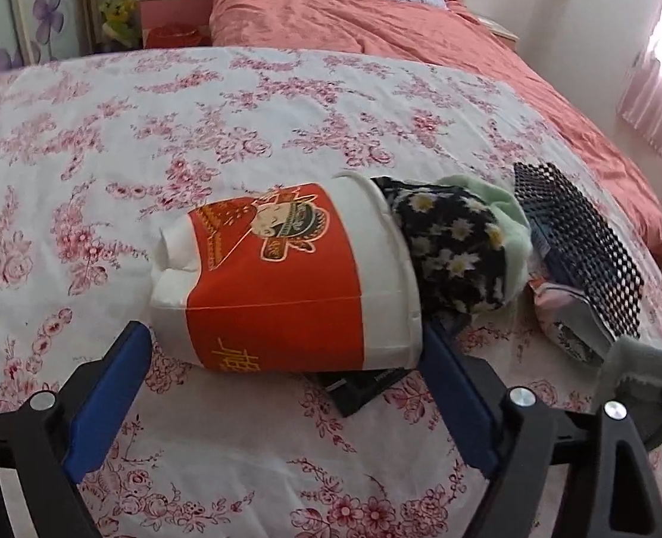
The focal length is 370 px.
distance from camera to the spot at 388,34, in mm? 1188 millimetres.
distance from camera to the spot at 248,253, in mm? 113 millimetres.
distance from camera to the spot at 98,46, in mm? 1615 millimetres.
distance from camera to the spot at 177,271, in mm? 111 millimetres.
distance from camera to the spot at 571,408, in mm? 144 millimetres.
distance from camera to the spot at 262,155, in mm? 204 millimetres.
